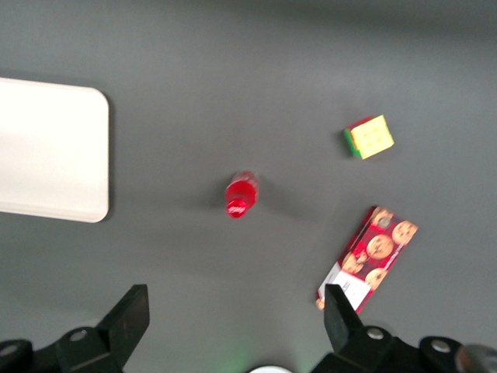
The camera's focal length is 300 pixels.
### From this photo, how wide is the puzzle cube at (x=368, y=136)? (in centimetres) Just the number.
7.1

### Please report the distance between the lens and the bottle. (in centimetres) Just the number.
46.8

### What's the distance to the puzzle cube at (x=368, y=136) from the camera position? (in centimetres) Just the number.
51.9

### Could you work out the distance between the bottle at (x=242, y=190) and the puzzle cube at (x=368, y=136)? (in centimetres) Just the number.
24.2

